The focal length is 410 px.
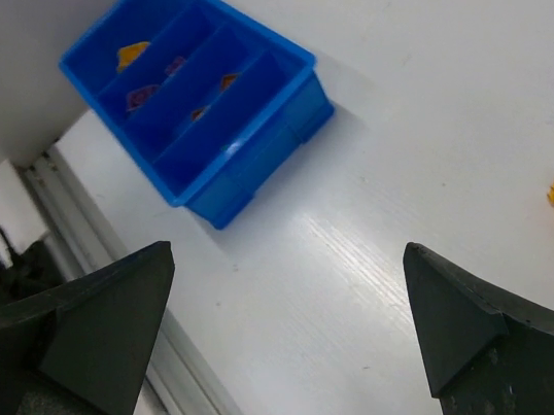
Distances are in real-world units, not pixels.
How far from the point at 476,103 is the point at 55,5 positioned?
575mm

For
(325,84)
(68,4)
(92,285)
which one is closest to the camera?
(92,285)

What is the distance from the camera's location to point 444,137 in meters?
0.387

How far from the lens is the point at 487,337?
7.9cm

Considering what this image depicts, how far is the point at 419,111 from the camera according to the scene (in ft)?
1.342

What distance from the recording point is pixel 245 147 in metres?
0.389

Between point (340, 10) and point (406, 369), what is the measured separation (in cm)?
42.7

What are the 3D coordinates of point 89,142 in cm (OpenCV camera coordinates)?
(-27.6, -9.6, 60.8)

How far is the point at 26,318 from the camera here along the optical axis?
0.265ft

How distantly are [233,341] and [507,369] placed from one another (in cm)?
35.0

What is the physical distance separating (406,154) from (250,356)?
0.247 m

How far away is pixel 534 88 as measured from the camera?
369mm

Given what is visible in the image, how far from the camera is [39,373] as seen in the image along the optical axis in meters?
0.079

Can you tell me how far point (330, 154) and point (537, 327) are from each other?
371 mm

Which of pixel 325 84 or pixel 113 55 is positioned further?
pixel 113 55

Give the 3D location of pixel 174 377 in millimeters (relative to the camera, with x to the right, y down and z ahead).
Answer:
(-102, 170, 411)

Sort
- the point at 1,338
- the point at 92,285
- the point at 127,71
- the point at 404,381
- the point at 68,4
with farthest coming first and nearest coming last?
the point at 68,4 > the point at 127,71 > the point at 404,381 > the point at 92,285 > the point at 1,338

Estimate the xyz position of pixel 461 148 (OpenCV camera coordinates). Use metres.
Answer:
(0.177, -0.056, 0.375)

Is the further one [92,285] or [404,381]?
[404,381]

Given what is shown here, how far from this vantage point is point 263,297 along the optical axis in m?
0.402

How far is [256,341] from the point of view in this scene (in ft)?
1.269

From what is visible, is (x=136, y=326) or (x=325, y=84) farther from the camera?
(x=325, y=84)

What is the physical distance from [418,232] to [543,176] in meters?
0.117
